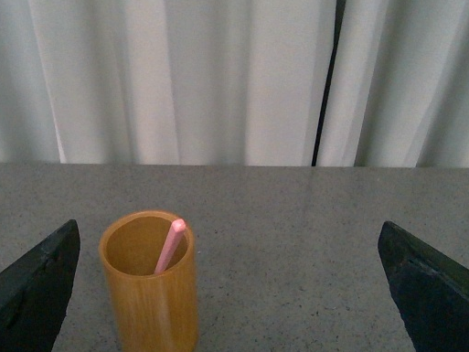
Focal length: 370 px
- In the eye-in-hand camera, how far vertically is the holder at <151, 300> from the gripper's approach line?
(A) 6.8 inches up (B) 6.8 inches down
- B
- what sideways move puts the gripper in line with the holder at <151, 300>?
(A) 1.6 inches left (B) 1.6 inches right
- A
- how far ahead along the gripper direction is the holder at <151, 300>
(A) 3.0 inches (B) 4.3 inches (C) 6.0 inches
- B
